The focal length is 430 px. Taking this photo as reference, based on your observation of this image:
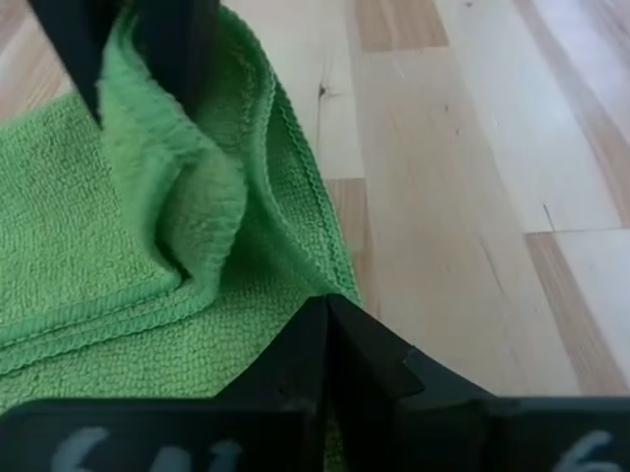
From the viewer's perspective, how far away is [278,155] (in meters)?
0.14

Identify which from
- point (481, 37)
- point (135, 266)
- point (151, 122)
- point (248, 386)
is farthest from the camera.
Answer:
point (481, 37)

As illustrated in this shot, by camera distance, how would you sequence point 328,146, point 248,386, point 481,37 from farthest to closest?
point 481,37 > point 328,146 > point 248,386

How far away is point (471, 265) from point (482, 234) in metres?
0.01

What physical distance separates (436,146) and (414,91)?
3.1cm

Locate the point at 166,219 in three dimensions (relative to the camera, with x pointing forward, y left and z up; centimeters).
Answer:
(10.4, 3.7, 0.4)

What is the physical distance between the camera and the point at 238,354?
0.353 feet

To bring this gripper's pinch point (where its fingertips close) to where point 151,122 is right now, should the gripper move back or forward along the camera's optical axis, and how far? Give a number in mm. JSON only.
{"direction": "back", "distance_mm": 29}

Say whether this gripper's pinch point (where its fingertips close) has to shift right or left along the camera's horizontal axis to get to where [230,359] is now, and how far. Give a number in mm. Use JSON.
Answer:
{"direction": "left", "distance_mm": 24}

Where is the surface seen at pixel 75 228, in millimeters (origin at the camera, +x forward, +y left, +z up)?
(133, 78, 2)

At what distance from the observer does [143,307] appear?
11.5 centimetres

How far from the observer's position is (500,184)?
138mm

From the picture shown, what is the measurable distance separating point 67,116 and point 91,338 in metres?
0.09

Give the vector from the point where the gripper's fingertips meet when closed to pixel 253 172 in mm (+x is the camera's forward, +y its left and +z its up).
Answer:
(16, 20, 39)

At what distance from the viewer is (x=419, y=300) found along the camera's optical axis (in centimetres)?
11.5

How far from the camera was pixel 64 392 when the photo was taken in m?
0.10

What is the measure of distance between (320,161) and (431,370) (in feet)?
0.31

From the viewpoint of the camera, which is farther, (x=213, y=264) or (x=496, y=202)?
(x=496, y=202)

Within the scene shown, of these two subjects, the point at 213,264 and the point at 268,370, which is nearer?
the point at 268,370

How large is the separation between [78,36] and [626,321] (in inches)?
5.50

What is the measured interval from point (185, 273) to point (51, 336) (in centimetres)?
4.1

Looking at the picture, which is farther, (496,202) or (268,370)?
(496,202)

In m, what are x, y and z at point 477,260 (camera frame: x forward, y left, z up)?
(0.122, -0.045, -0.007)

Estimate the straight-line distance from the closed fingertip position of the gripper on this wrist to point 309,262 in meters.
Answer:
0.01

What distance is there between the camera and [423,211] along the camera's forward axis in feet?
0.44

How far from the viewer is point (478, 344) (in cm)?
10.8

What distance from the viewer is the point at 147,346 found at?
11.0cm
